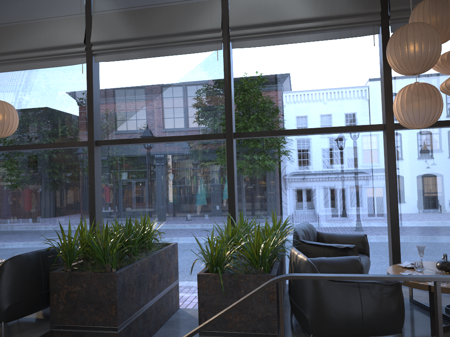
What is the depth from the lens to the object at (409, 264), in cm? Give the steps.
Opposite edges: (398, 265), (423, 265)
True size across the line of sight ~ 25.7 cm
Size in the image = 423 - 398 = 25 px
Focal length ~ 390 px
Distance from the camera = focal length * true size / size in the image = 390 * 25.7 / 25 = 400.9 cm
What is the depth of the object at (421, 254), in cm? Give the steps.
Opposite edges: (417, 245), (421, 261)
True size across the line of sight ~ 16.8 cm
Size in the image = sqrt((421 - 417)**2 + (261 - 245)**2) = 16 px
Distance from the camera = focal length * true size / size in the image = 390 * 16.8 / 16 = 409.5 cm
